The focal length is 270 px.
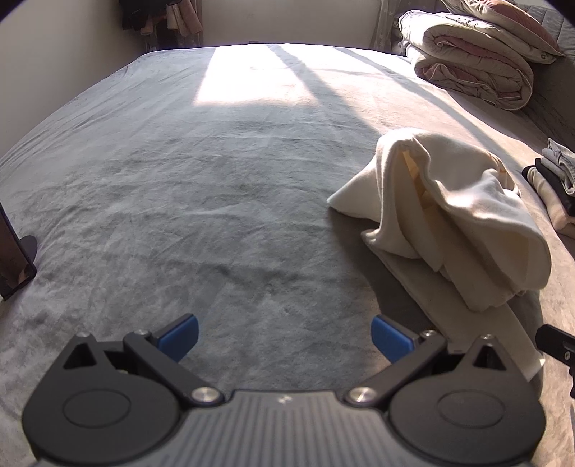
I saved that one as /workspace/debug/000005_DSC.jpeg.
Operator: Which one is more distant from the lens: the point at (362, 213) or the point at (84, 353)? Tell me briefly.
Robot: The point at (362, 213) is further away.
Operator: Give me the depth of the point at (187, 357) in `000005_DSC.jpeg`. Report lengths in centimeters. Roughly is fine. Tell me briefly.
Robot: Roughly 18 centimeters from the viewpoint.
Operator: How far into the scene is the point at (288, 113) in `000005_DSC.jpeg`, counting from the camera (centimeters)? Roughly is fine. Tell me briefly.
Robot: Looks like 45 centimeters.
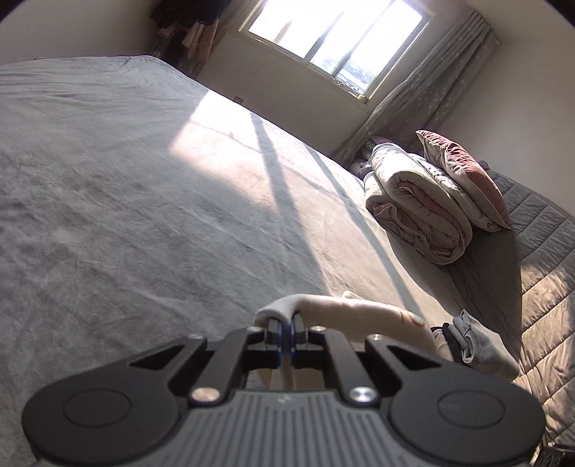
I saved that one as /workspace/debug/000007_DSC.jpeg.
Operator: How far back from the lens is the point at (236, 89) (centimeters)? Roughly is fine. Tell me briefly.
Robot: It's about 215 centimeters away.
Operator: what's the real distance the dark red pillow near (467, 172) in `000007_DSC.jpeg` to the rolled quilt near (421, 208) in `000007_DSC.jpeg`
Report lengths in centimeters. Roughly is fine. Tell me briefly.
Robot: 26 centimeters or so.
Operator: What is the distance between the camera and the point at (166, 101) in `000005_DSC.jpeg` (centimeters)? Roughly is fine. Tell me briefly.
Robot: I'd say 54 centimeters.
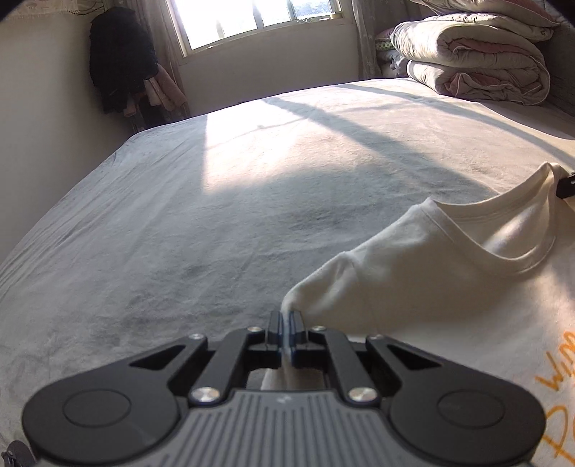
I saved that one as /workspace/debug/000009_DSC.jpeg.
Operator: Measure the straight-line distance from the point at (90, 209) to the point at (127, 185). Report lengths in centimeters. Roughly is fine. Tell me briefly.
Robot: Somewhere around 12 centimeters.
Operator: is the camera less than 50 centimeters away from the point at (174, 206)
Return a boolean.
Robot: True
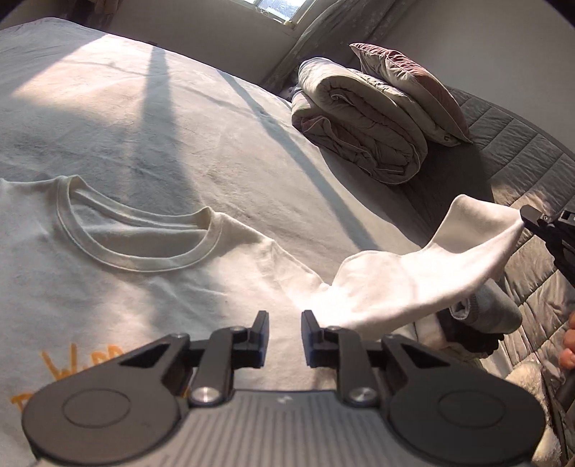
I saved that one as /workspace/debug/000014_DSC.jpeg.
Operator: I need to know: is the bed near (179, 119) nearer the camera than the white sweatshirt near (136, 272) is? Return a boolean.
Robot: False
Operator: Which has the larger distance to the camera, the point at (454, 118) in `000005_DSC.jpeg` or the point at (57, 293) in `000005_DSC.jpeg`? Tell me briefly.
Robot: It would be the point at (454, 118) in `000005_DSC.jpeg`.
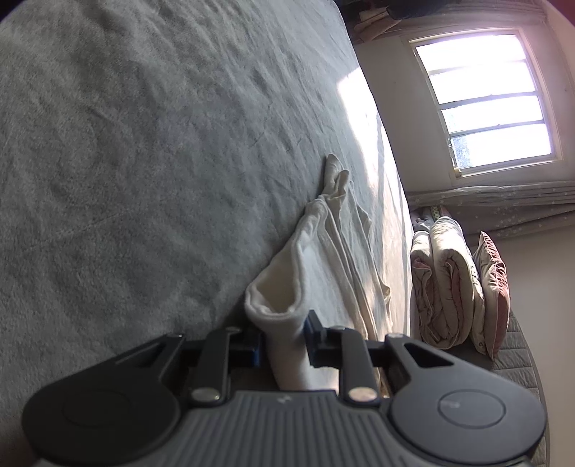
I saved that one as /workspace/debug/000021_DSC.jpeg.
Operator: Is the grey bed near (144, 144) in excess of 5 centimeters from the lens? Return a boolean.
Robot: True
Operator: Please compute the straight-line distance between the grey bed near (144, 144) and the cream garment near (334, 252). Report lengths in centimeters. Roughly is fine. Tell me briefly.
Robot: About 19 centimeters apart.
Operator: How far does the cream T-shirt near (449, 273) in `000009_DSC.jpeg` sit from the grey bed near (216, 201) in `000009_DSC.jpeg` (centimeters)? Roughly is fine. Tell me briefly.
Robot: Somewhere around 30 centimeters.
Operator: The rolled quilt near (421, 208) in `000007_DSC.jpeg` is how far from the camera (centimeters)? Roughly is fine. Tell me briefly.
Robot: 99 centimeters, roughly.
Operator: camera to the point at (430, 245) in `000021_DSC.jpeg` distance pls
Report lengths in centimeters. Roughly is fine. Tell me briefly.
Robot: The camera is 116 centimeters from the point at (430, 245) in `000021_DSC.jpeg`.
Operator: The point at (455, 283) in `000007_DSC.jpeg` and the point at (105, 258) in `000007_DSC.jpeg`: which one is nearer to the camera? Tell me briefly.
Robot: Pretty sure it's the point at (105, 258) in `000007_DSC.jpeg`.
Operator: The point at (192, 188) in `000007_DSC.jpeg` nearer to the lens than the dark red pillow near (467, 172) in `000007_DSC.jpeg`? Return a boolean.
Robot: True
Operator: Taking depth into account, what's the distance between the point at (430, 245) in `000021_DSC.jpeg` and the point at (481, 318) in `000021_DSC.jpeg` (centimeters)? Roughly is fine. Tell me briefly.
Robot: Approximately 45 centimeters.
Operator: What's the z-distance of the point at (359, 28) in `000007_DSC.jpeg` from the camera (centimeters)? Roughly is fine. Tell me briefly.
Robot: Around 184 centimeters.
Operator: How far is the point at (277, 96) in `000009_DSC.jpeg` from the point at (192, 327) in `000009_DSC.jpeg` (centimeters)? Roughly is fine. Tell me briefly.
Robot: It's about 117 centimeters.
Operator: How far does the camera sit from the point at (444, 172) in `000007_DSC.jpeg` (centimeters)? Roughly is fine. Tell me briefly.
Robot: Approximately 110 centimeters.
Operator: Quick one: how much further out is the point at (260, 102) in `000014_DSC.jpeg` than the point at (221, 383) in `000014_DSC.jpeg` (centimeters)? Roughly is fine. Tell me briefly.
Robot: It's 79 centimeters deeper.
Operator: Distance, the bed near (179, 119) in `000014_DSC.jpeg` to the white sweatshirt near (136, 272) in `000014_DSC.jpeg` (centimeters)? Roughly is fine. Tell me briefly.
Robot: 35 centimeters or so.
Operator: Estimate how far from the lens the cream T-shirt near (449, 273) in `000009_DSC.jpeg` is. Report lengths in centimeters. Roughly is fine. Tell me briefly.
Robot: I'd say 15 centimeters.
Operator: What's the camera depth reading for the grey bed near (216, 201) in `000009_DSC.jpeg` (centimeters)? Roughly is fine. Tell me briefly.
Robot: It's about 36 centimeters away.
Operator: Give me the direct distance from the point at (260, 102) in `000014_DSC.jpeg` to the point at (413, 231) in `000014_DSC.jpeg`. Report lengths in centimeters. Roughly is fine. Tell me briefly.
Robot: Around 68 centimeters.
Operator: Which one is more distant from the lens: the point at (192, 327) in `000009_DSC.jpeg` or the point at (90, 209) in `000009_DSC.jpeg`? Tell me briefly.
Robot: The point at (90, 209) in `000009_DSC.jpeg` sits farther back.
